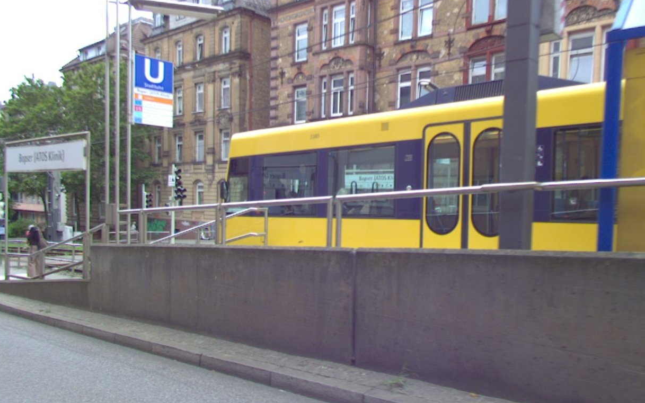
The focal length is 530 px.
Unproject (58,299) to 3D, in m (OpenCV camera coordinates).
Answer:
(-4.65, 1.69, 9.27)

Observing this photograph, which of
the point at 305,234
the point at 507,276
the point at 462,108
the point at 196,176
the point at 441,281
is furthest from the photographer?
the point at 196,176

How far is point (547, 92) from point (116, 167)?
6.32m

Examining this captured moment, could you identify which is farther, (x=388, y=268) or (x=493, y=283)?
(x=388, y=268)

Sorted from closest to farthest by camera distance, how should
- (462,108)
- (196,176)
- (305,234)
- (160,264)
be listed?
(160,264), (462,108), (305,234), (196,176)

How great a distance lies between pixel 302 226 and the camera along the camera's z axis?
9.65m

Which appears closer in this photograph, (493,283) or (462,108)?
(493,283)

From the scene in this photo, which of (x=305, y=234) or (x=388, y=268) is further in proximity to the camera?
(x=305, y=234)

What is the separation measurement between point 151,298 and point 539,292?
5.20m

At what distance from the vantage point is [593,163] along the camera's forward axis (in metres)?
8.69

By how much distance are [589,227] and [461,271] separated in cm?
315

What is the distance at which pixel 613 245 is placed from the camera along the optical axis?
3734 millimetres

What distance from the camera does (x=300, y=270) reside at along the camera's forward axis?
5.33m

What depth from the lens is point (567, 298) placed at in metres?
3.64

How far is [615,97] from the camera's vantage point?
3.74m

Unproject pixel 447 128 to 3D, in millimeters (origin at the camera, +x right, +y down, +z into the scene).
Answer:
(1836, -1027, 7788)

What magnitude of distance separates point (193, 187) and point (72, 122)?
10081mm

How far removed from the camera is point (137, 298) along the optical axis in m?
7.45

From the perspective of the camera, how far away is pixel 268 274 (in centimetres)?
566

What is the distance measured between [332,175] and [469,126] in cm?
525

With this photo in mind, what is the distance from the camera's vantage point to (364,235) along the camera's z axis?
28.6 ft

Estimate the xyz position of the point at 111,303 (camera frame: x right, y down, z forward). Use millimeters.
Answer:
(-3160, 1495, 7887)

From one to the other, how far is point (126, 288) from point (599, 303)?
628cm
